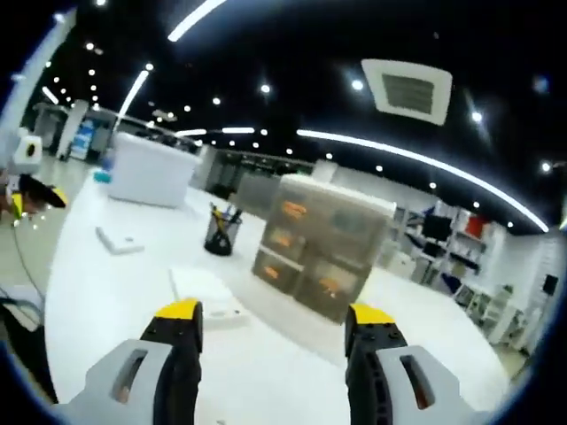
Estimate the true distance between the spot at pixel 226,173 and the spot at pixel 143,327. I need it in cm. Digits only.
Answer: 616.4
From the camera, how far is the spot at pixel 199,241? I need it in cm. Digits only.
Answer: 49.8
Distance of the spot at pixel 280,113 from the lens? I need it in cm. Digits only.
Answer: 368.6
